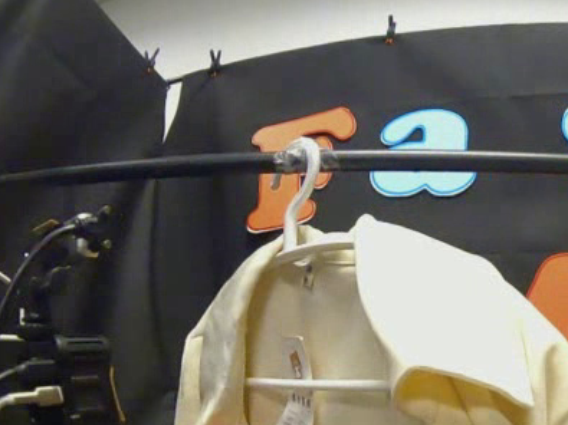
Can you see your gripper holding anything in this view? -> No, nothing visibly held
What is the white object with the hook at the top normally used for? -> Hanging up clothes
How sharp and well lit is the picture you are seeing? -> The image is a little soft, but the light is good enough to make out the main objects, with the pale garment looking very bright in places.
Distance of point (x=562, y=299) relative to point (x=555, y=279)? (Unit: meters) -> Somewhere around 0.05 m.
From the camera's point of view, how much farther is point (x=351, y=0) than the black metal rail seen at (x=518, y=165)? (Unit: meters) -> It's 1.27 m farther away.
